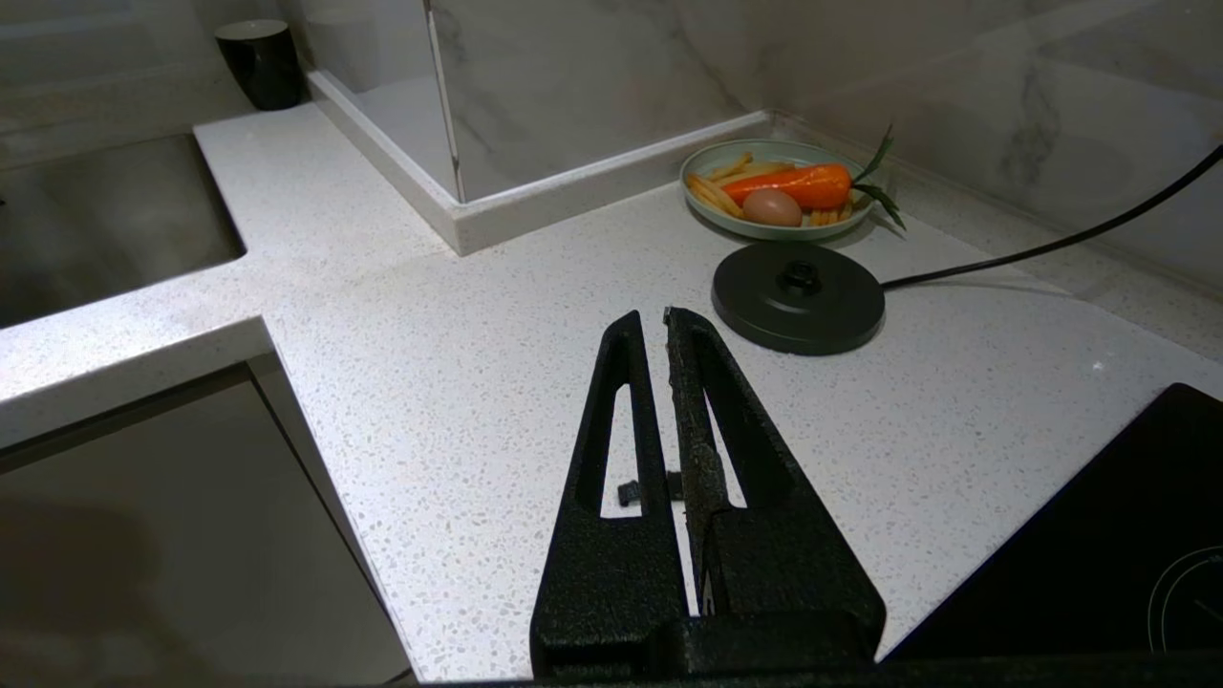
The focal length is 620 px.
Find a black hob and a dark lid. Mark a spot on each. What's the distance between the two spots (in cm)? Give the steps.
Black hob: at (1102, 581), depth ≈ 33.0 cm
Dark lid: at (796, 294), depth ≈ 51.3 cm
Difference across the image ≈ 20.2 cm
Depth difference = 51.3 − 33.0 = 18.3 cm
Straight-line distance = √(difference across the image² + depth difference²) = √(20.2² + 18.3²) = 27.3 cm
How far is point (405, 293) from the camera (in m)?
0.543
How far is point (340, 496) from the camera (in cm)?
38.6
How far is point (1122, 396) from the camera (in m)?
0.443
